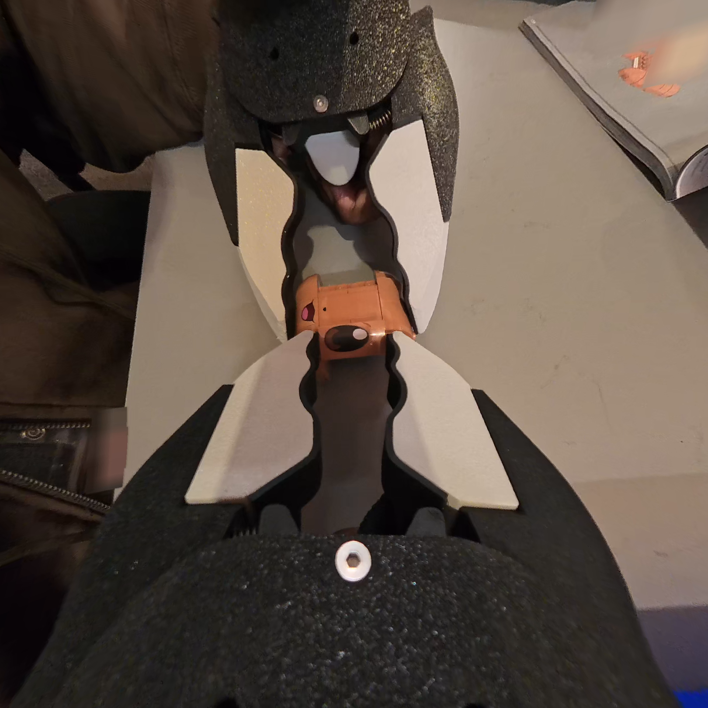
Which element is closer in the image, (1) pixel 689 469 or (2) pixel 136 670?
(2) pixel 136 670

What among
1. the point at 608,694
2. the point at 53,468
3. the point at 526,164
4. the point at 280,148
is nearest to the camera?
the point at 608,694

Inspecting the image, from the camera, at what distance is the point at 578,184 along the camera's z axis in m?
0.210

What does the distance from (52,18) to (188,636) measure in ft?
1.084

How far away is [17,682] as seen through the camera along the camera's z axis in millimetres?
151

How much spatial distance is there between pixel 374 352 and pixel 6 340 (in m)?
0.193

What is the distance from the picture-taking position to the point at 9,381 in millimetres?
153

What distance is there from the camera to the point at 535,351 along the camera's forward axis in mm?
183

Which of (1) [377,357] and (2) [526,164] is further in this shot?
(2) [526,164]

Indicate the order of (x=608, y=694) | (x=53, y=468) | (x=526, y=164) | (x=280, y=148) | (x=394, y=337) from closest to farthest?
1. (x=608, y=694)
2. (x=394, y=337)
3. (x=280, y=148)
4. (x=53, y=468)
5. (x=526, y=164)

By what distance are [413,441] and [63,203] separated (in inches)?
19.55

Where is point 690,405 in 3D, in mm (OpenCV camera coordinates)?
(192, 29, 170)

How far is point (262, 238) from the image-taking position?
14.0cm

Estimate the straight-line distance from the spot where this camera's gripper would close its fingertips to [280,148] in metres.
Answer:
0.098

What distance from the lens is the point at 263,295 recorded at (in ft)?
0.492

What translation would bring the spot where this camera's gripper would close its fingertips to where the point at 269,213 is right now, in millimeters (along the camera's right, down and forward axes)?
(-38, -56, -8)

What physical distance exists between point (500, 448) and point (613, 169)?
0.829 ft

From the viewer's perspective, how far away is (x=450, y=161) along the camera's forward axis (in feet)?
0.406

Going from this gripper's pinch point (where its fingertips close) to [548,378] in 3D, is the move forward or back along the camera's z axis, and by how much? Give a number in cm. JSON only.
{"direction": "forward", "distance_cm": 3.4}

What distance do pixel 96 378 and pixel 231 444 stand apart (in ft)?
0.592

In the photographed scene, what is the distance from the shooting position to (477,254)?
0.202 m

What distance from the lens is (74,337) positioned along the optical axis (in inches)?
7.19

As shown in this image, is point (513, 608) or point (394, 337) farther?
point (394, 337)

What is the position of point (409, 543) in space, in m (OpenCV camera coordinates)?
(0.010, 0.033, 0.052)

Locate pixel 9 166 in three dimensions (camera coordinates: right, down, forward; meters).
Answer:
(-0.216, -0.118, 0.186)

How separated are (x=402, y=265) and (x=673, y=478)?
18.7 centimetres

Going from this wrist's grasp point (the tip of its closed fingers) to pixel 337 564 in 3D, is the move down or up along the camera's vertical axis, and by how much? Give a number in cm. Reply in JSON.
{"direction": "down", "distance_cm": 4.4}
